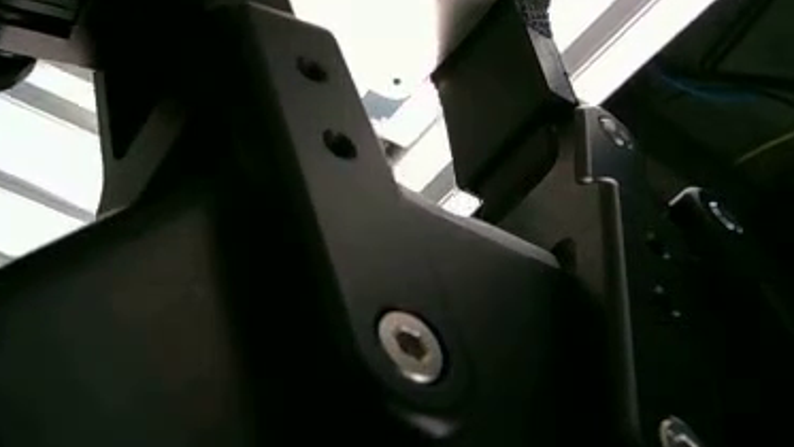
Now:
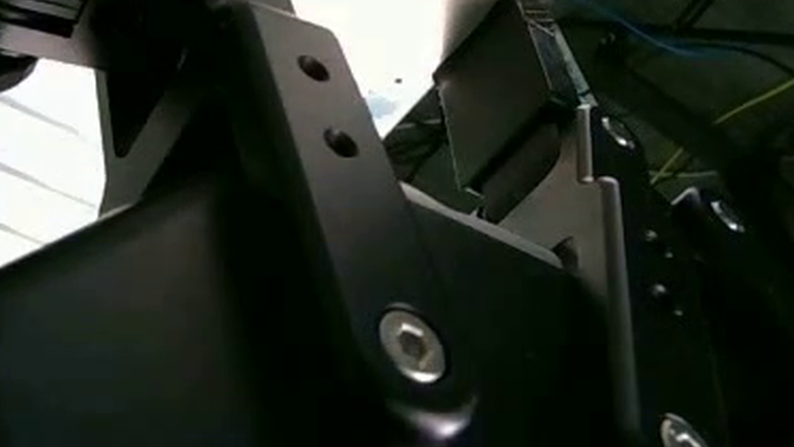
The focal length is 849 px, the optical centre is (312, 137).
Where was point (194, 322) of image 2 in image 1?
on the gripper
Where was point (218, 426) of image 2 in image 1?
on the gripper
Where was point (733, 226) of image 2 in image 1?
on the gripper
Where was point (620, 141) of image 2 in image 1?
on the gripper
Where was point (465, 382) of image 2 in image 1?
on the gripper
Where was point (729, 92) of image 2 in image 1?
[751, 133]
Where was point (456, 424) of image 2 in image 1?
on the gripper
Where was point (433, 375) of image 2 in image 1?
on the gripper
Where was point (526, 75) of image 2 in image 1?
on the gripper
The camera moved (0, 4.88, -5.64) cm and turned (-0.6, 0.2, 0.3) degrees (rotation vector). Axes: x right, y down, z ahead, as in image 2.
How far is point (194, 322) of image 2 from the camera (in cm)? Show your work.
Match in image 1: it moves with the camera, so can't triangulate
Depth ≈ 7.1 cm
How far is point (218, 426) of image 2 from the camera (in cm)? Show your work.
Match in image 1: it moves with the camera, so can't triangulate
Depth ≈ 6.5 cm
